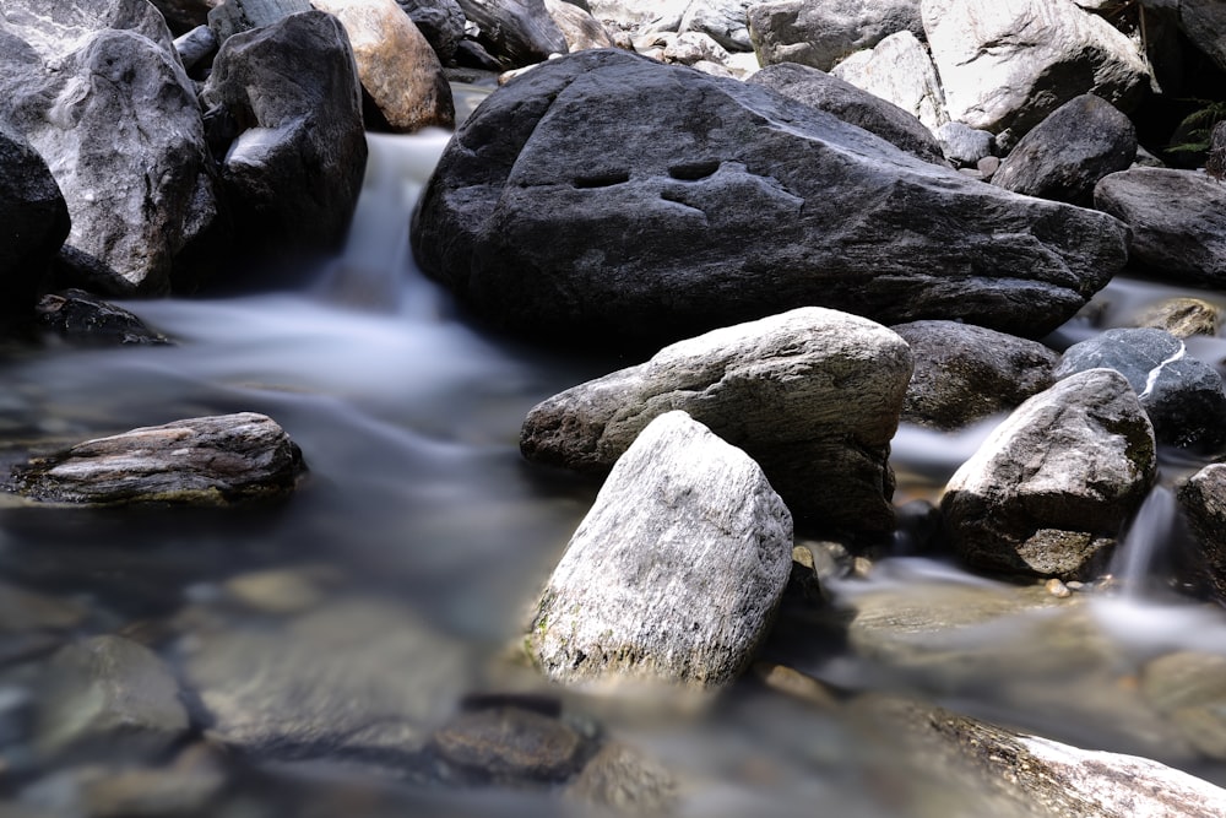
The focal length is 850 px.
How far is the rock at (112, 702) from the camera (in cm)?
207.2
